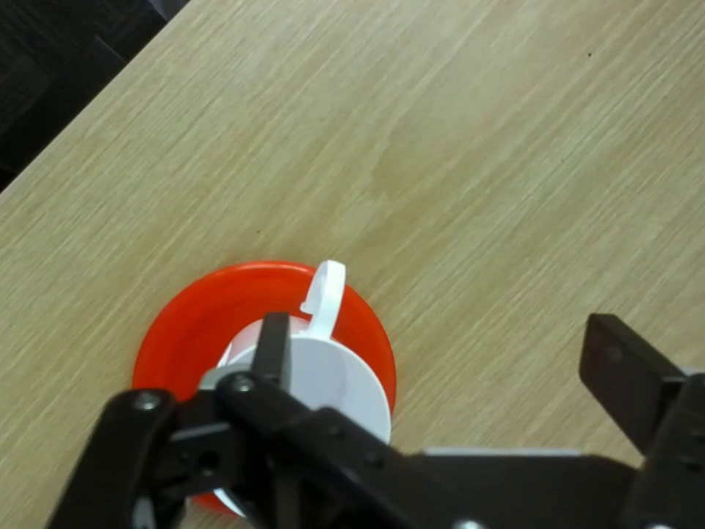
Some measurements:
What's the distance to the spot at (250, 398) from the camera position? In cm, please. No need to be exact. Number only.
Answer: 11
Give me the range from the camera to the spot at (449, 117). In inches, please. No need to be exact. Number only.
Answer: 12
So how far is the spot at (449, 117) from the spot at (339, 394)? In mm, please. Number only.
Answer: 177
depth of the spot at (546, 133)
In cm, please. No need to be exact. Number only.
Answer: 31
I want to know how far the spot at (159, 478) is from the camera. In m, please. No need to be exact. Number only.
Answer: 0.09
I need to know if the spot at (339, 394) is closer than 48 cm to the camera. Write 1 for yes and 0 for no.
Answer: 1
